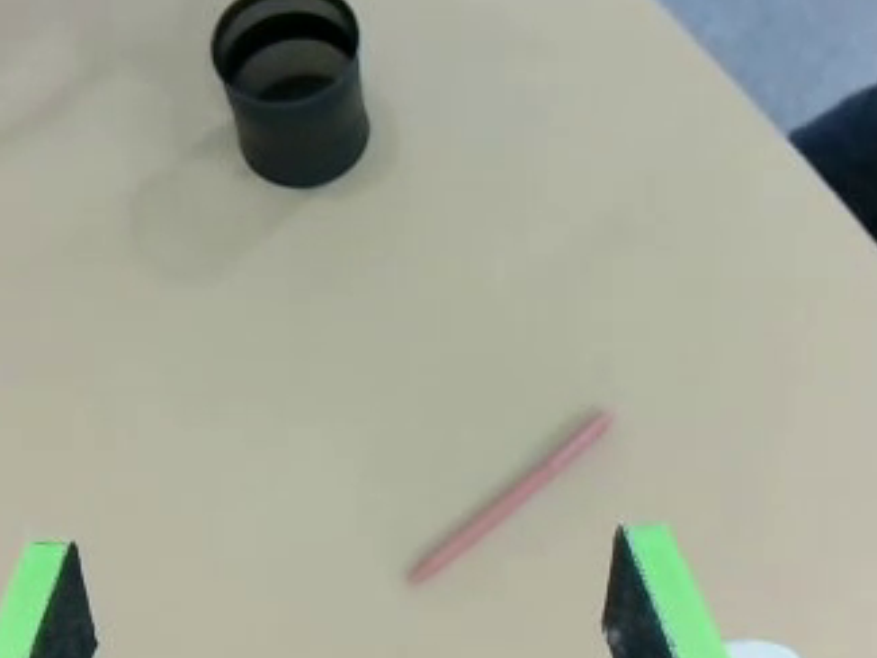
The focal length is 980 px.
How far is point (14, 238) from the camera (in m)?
0.602
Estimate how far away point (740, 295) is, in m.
0.545
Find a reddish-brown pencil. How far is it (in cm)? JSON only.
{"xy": [508, 494], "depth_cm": 51.3}
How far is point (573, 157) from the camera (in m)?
0.588
